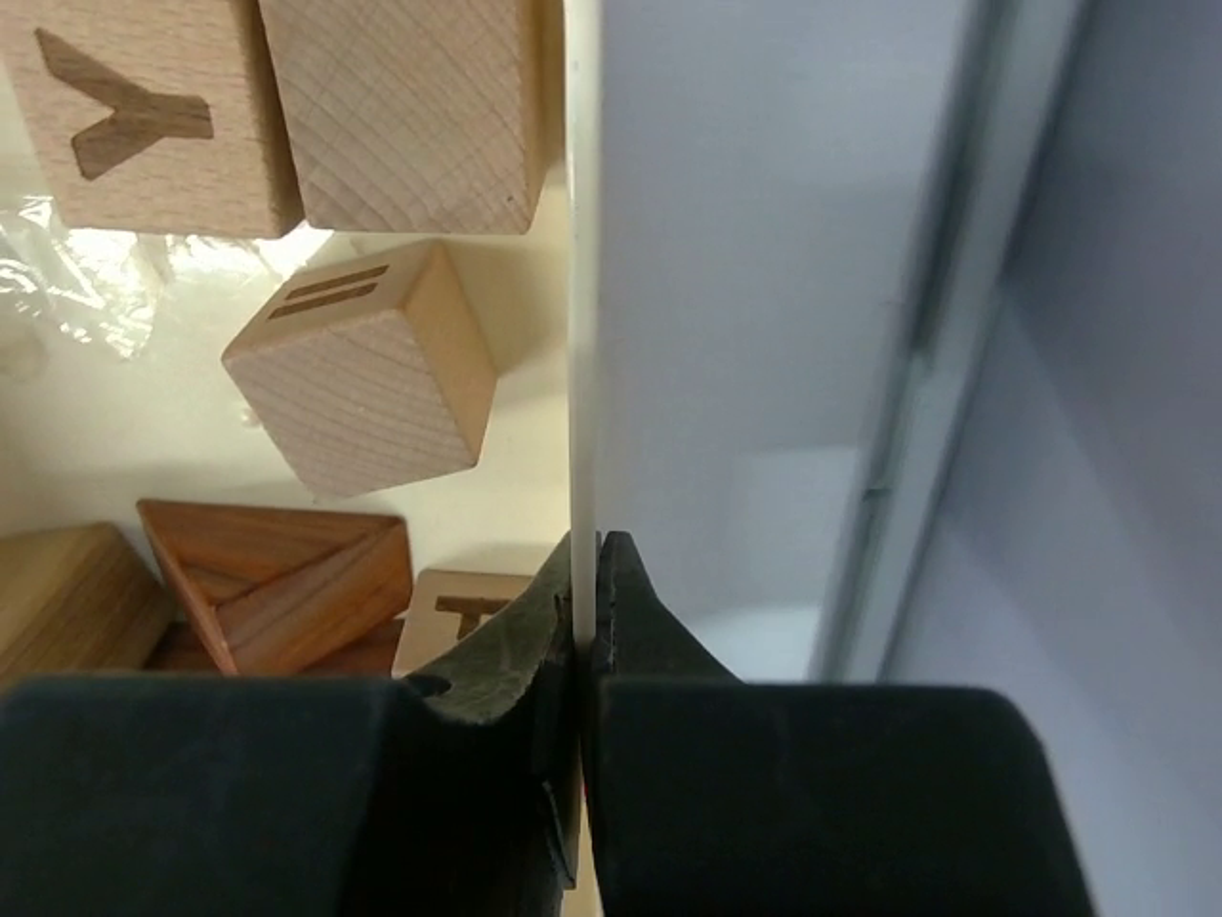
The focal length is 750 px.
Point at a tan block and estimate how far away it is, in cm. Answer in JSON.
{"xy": [409, 96], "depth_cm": 9.9}
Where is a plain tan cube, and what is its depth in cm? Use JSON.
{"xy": [363, 367], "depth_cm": 12.6}
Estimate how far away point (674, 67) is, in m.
0.12
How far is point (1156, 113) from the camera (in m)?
0.13
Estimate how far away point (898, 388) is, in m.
0.17
